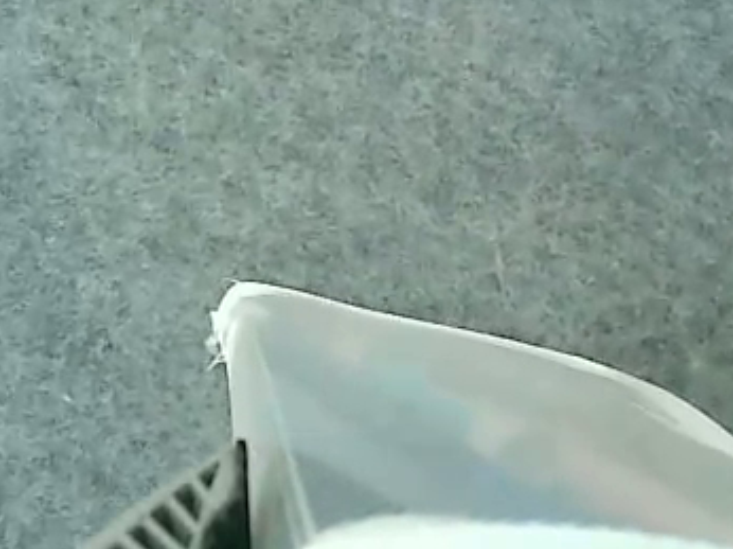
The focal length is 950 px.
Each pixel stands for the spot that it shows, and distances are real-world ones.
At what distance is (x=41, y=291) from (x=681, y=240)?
188 mm

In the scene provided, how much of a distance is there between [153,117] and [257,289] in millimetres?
59

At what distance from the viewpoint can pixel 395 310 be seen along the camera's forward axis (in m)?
0.279

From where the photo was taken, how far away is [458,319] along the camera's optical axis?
28.0cm

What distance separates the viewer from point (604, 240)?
292 millimetres

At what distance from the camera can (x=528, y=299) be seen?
28.5cm

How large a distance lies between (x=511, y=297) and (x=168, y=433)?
10.7cm

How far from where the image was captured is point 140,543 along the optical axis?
0.352 feet

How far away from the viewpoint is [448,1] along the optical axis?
0.305 metres

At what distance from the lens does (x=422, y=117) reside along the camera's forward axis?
295 millimetres

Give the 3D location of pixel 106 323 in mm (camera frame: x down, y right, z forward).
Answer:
(14, -72, 266)

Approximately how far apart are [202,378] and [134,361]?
0.019 m

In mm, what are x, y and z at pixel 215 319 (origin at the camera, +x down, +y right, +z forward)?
(12, -42, 265)

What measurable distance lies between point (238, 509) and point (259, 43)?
198mm

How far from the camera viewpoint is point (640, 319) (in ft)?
0.943

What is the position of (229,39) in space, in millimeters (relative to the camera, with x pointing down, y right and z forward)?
(-69, -41, 293)

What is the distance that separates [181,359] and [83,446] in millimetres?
35

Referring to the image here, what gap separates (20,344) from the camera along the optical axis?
10.25 inches
